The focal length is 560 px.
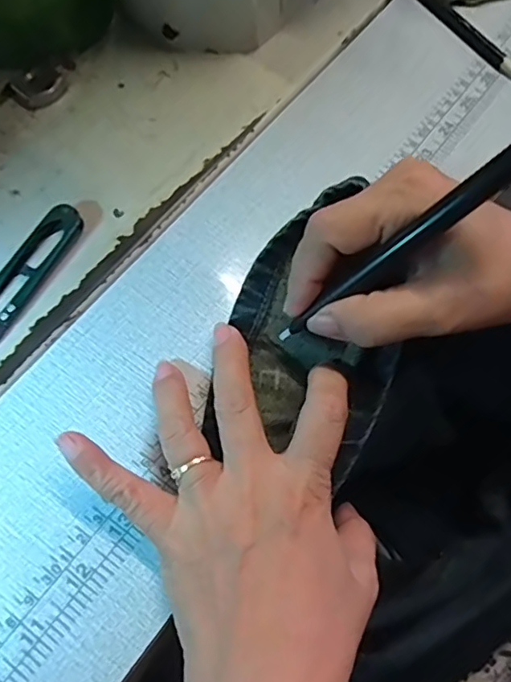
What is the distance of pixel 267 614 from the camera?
183 millimetres

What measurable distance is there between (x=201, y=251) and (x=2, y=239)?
0.101m

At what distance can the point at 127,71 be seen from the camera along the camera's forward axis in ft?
1.169

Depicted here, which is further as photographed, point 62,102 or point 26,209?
point 62,102

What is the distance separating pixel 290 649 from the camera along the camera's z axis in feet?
0.585

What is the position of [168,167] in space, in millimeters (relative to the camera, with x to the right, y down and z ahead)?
(-47, -94, 324)

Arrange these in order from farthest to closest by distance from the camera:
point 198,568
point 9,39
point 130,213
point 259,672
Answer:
point 9,39 > point 130,213 > point 198,568 > point 259,672

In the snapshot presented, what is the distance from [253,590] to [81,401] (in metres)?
0.123

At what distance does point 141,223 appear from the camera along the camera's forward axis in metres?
0.308

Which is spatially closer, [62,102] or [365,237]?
[365,237]

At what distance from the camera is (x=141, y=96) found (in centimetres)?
34.8

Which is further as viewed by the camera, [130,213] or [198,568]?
[130,213]

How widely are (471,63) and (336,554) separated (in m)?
0.311

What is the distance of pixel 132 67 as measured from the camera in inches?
14.07

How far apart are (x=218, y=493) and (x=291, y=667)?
0.222 feet

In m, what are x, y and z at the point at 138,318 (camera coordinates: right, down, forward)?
(-0.057, -0.010, 0.283)

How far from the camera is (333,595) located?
0.198 meters

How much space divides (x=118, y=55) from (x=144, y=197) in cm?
10.7

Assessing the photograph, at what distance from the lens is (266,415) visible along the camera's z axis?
25.2cm

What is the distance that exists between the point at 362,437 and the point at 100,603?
12.8 centimetres

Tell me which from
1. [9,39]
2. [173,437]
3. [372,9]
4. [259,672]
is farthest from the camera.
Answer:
[372,9]

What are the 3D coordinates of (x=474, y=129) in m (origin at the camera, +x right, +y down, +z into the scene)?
(0.130, -0.124, 0.334)

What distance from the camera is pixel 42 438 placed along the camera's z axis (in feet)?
0.844
